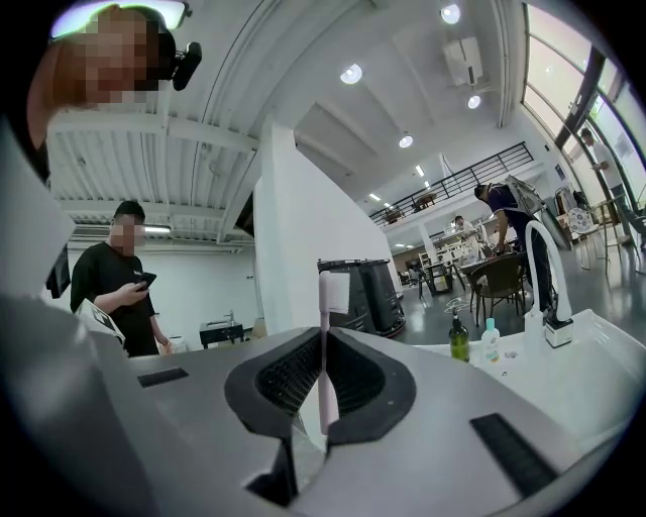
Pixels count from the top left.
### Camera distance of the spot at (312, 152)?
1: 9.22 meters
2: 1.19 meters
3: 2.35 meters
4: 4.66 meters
4

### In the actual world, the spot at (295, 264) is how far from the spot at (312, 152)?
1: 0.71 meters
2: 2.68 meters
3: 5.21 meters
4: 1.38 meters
3

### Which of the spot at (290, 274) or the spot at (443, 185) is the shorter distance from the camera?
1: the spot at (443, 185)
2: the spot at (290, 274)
2

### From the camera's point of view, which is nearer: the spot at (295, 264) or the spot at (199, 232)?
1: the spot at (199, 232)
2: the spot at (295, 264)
2

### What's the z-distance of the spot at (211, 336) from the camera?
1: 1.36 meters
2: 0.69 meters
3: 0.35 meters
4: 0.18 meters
1

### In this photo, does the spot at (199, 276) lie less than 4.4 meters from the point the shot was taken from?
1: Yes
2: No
1

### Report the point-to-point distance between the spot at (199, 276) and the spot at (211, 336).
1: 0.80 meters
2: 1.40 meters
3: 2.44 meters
3

